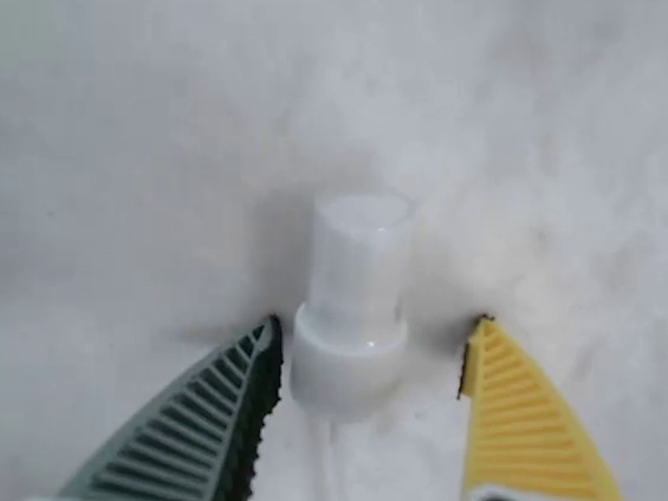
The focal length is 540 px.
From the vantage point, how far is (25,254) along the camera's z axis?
119 millimetres

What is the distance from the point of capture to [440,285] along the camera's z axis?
12.5 cm

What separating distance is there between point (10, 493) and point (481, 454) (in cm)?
14.9

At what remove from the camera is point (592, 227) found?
0.118m

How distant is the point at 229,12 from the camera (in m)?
0.094

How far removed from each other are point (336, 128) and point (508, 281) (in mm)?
54

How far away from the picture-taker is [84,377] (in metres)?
0.138

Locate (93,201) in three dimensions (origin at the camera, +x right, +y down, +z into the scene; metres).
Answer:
(-0.051, -0.010, 0.112)

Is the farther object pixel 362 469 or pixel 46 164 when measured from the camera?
pixel 362 469

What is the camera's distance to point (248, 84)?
101 mm

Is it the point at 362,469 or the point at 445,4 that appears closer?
the point at 445,4

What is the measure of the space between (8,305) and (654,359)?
0.158 meters

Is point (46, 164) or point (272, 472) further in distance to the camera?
point (272, 472)

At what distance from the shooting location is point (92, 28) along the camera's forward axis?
0.311ft

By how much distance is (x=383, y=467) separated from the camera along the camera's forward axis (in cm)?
15.6

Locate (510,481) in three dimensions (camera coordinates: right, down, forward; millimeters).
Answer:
(27, 36, 85)

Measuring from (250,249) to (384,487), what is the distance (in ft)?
0.289

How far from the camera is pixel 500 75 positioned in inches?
3.98

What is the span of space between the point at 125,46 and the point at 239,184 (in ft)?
0.109

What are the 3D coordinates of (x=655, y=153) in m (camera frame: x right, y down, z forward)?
(0.064, -0.019, 0.109)
